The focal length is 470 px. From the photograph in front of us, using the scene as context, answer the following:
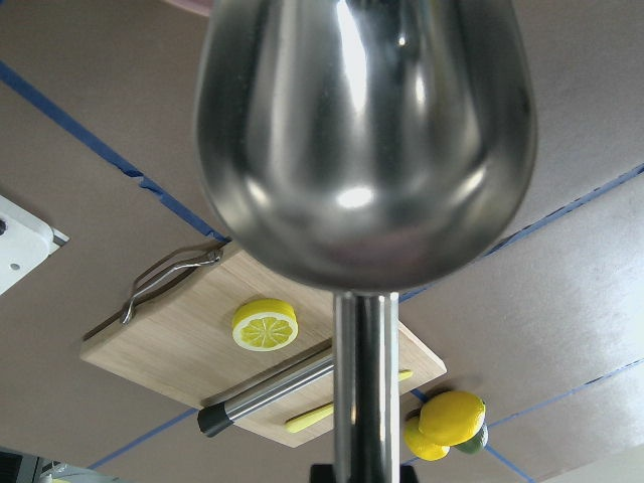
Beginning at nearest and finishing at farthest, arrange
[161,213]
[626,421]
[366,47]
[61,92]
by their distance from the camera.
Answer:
[366,47]
[61,92]
[161,213]
[626,421]

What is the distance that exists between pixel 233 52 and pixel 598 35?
322 millimetres

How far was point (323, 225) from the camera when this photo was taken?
0.09m

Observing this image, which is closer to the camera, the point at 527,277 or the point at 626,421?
the point at 527,277

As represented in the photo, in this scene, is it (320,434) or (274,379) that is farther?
(320,434)

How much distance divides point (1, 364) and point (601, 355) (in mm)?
723

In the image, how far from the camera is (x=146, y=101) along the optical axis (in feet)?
0.97

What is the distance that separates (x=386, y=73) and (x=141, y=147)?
0.27 m

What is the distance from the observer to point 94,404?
0.51m

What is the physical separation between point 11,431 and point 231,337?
0.975 feet

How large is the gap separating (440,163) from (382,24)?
0.03 meters

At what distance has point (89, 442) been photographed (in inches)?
22.13

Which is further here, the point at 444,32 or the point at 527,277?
the point at 527,277

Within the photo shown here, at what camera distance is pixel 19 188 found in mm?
320

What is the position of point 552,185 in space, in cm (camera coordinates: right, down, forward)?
(20.1, -4.8, 40.7)

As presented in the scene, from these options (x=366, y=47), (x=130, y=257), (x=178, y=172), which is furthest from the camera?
(x=130, y=257)

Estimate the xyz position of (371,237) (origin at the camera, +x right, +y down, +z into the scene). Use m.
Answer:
(0.009, 0.000, 0.090)

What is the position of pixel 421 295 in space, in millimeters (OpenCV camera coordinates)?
(101, 57, 479)

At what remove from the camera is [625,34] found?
320 millimetres

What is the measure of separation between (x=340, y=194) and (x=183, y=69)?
0.24 m

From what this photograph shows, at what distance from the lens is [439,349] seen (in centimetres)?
55.8

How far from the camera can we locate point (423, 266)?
96 mm

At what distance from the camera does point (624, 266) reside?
50.8 cm
